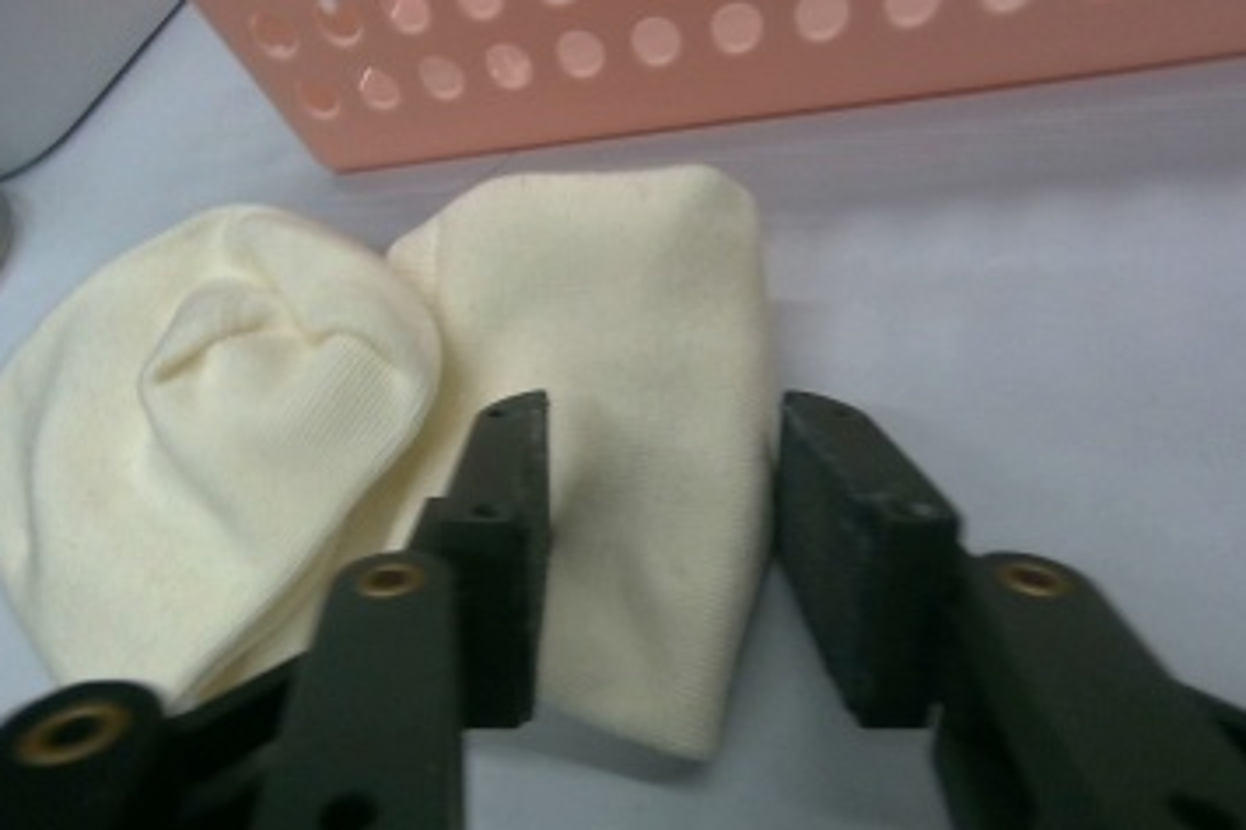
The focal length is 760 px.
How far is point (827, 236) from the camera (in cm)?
13.6
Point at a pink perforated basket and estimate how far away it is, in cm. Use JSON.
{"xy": [407, 78], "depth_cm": 15.5}
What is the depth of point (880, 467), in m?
0.077
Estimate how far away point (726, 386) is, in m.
0.096
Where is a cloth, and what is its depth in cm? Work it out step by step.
Position in the image: (194, 418)
Endpoints: (21, 617), (377, 261)
Size in the image = √((377 − 21)² + (617 − 261)²) = 503 px
Physical size ≈ 7.4 cm
Distance = focal length × physical size ÷ size in the image = 760 × 7.4 ÷ 503 = 11.2 cm
